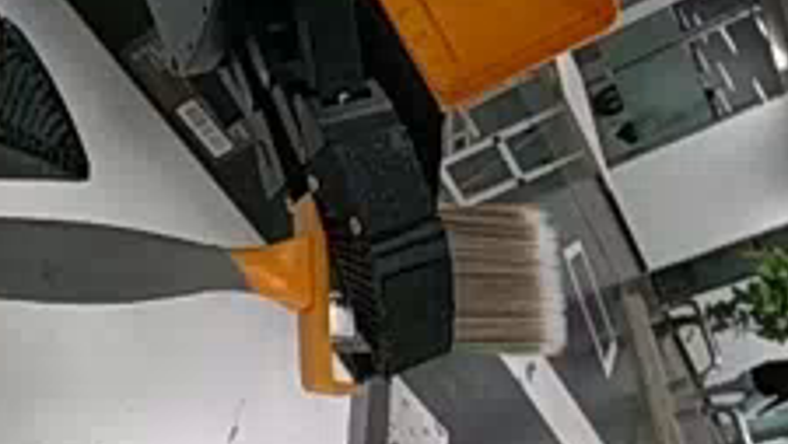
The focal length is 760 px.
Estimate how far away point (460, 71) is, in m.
0.728
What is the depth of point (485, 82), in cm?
71.7
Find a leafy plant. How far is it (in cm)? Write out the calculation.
Location: (758, 309)
Edge pixels: (752, 330), (770, 248)
Apparent size = sqrt((770 - 752)**2 + (330 - 248)**2) = 84 px
Actual size ~ 79.1 cm
Depth = focal length * actual size / apparent size = 760 * 79.1 / 84 = 715.7 cm
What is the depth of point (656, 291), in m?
7.439
